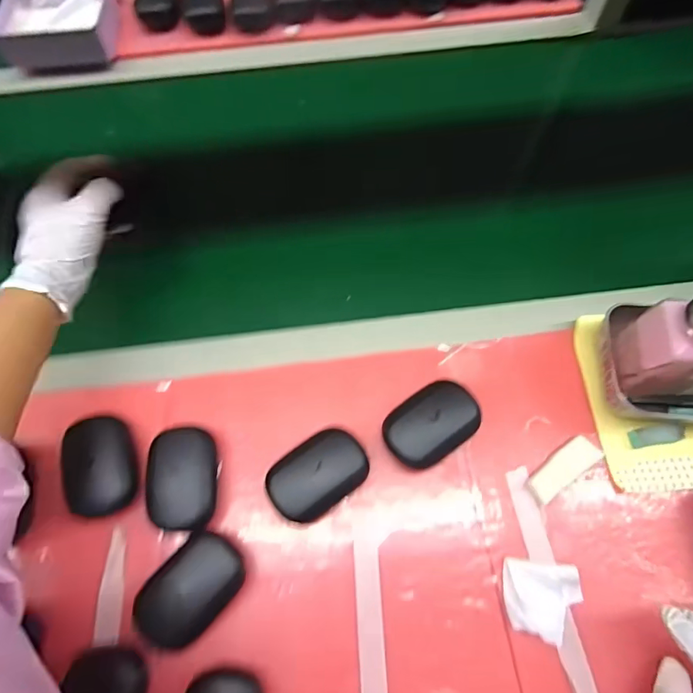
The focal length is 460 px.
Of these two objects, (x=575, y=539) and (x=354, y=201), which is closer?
(x=575, y=539)

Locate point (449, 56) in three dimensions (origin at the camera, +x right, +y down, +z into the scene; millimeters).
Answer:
(169, -474, 760)

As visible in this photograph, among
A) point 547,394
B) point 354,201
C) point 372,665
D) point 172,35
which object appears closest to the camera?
point 372,665

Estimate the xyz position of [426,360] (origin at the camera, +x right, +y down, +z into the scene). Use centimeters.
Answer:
(7.7, 1.3, 44.5)

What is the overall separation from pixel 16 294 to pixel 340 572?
0.34m

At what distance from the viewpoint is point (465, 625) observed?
0.36 m

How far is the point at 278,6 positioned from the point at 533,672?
0.80 m

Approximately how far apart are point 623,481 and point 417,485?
0.18 m

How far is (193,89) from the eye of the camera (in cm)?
73.5

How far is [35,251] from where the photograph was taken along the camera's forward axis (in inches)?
15.07

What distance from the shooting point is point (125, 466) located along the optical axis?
1.298 feet

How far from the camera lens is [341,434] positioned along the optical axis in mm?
391

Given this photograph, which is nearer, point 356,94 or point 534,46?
point 534,46

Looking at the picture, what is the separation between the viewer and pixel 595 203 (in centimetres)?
71.8

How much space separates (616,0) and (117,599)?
0.88 metres

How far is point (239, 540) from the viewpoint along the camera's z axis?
0.39m

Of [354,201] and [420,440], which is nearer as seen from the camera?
[420,440]

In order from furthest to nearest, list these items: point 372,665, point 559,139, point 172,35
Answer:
point 559,139 > point 172,35 > point 372,665

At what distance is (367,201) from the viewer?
89.5cm

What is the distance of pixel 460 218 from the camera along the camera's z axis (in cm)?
85.8

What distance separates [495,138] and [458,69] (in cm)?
12.7

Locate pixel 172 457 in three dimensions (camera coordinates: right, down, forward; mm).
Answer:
(-144, 91, 383)

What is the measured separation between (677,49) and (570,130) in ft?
0.52
